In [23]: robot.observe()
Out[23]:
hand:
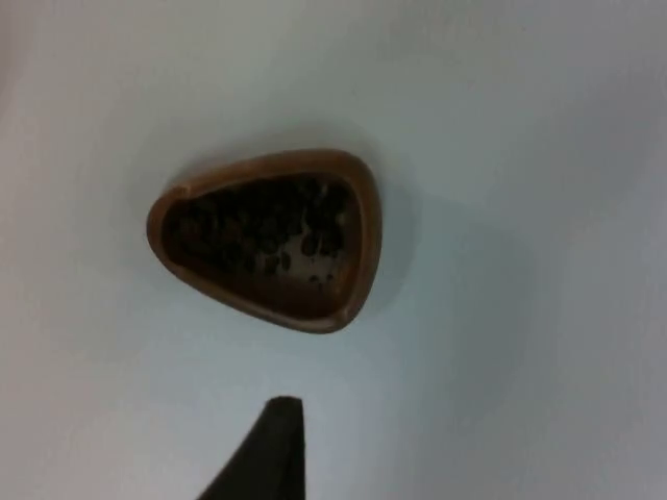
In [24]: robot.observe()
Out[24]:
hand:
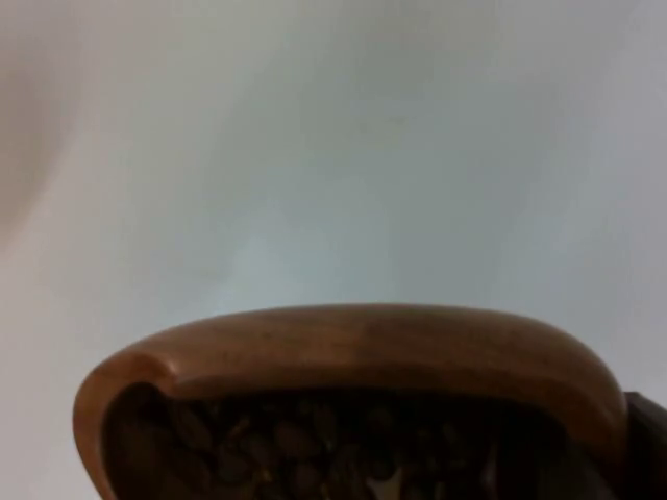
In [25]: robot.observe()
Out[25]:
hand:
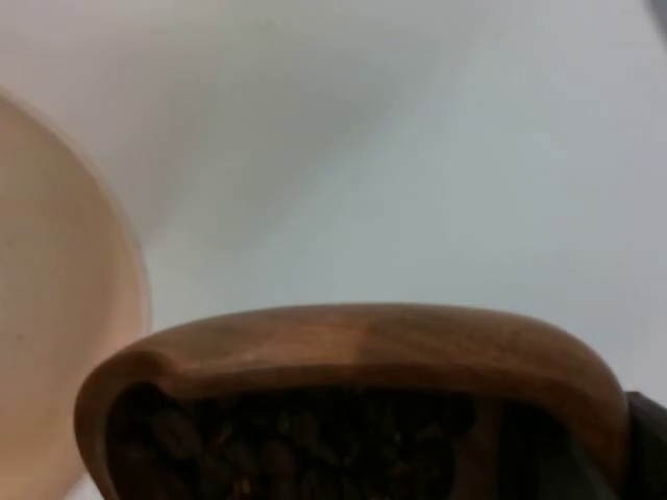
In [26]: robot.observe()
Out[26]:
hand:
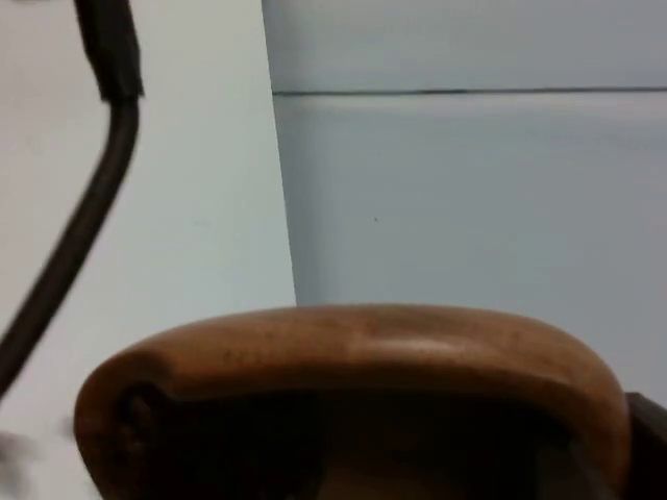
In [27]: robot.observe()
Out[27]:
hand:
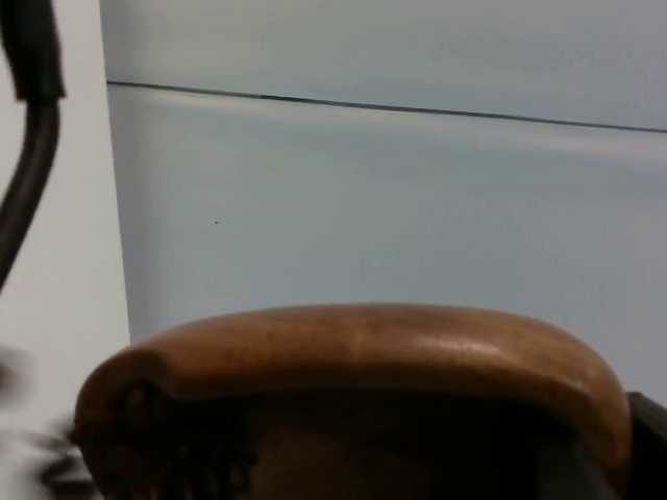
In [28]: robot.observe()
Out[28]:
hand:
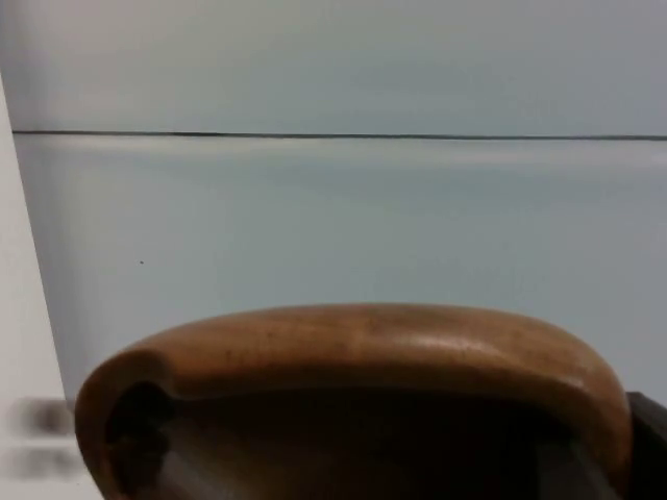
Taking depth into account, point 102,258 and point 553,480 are fifty-three centimetres apart.
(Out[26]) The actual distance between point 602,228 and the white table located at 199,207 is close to thirty centimetres.
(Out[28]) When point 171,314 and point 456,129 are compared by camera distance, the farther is point 171,314.
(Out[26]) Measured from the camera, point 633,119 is forty-two centimetres away.
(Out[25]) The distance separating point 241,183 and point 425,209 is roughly eleven centimetres.
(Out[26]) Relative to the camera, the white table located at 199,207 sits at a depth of forty-nine centimetres.
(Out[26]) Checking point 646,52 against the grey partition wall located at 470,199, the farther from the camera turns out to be the grey partition wall located at 470,199.
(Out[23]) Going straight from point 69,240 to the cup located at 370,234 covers thirteen centimetres.
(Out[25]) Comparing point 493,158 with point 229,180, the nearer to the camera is point 229,180.
